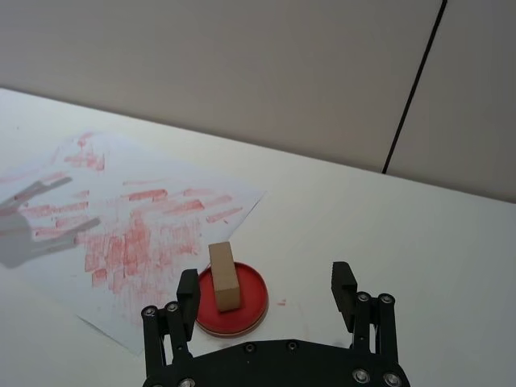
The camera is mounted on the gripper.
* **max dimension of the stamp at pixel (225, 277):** 54 mm
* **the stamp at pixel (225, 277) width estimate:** 18 mm
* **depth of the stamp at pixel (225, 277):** 243 mm
